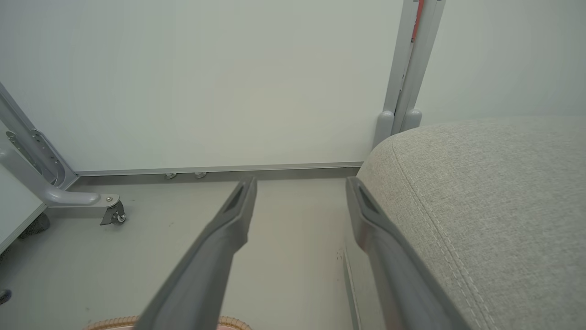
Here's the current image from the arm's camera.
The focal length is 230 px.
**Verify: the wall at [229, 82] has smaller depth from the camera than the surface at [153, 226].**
yes

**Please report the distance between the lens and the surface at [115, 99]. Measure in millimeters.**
about 581 millimeters

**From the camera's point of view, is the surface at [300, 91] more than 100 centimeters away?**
no

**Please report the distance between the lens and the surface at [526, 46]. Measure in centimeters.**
about 48 centimeters

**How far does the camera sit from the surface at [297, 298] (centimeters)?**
about 45 centimeters

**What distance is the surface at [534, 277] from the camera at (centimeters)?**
about 14 centimeters

